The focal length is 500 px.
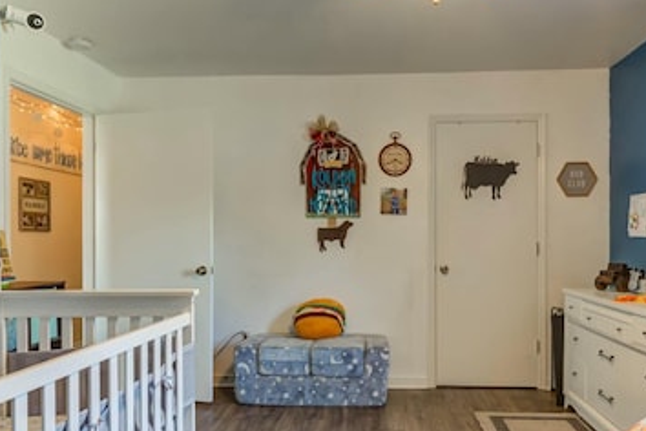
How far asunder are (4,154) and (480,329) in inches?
123

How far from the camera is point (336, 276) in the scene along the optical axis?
3.72 meters

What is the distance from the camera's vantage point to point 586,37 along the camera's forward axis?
3.01 metres

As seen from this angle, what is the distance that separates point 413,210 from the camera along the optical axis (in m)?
3.66

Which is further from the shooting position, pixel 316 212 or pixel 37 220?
pixel 37 220

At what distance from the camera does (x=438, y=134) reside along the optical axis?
369cm

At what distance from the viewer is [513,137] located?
361 centimetres

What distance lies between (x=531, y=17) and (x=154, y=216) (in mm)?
2682

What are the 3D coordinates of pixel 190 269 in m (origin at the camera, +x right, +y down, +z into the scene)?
(-0.89, 0.38, 3.51)

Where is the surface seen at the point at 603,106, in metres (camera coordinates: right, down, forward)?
(2.03, -0.78, 3.55)

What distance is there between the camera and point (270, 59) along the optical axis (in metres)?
3.51

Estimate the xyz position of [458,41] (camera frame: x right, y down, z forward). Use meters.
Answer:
(0.84, -1.05, 3.10)

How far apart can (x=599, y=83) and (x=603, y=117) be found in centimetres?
25

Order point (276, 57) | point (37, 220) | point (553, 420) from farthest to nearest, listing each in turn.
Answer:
1. point (37, 220)
2. point (276, 57)
3. point (553, 420)

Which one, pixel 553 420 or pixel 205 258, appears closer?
pixel 553 420

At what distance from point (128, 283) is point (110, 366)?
2.41m

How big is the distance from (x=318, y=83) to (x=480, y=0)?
149cm

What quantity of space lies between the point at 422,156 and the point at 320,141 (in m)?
0.76

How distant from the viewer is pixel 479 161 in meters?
3.63

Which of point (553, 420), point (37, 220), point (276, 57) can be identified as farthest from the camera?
point (37, 220)

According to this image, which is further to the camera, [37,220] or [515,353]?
[37,220]

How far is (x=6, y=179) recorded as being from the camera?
278 centimetres

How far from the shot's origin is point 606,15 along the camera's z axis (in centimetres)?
271
